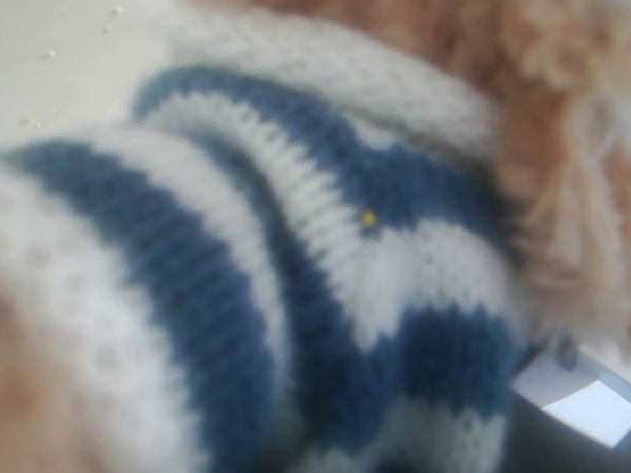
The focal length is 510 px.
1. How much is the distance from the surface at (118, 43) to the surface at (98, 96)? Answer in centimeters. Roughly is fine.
2 cm
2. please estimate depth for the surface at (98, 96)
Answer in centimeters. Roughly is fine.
17 cm
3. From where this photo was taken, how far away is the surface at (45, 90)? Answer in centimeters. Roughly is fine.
16 cm
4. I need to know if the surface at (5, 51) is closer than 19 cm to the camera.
yes
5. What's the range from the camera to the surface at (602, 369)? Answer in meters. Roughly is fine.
0.27 m
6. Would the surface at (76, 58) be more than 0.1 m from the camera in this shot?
yes
